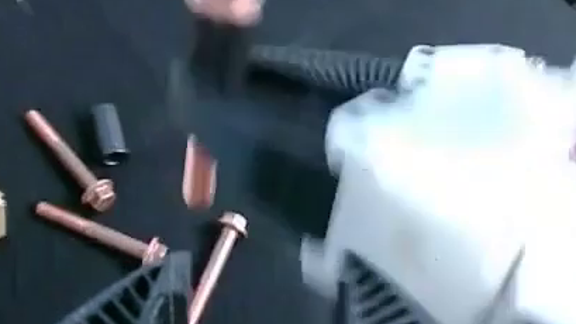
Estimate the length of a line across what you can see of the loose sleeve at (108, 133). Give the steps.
True size: about 4.2 cm
Edge pixels: (100, 103), (117, 163)
Apparent size = sqrt((117 - 100)^2 + (163 - 103)^2) = 62 px
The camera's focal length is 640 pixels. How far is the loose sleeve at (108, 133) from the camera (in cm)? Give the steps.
Distance from the camera = focal length * true size / apparent size = 640 * 4.2 / 62 = 43.4 cm
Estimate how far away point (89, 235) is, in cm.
36.9
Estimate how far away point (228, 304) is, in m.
0.372
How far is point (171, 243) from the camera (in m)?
0.384
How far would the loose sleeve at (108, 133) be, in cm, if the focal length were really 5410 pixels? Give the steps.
Distance from the camera = focal length * true size / apparent size = 5410 * 4.2 / 62 = 366.5 cm
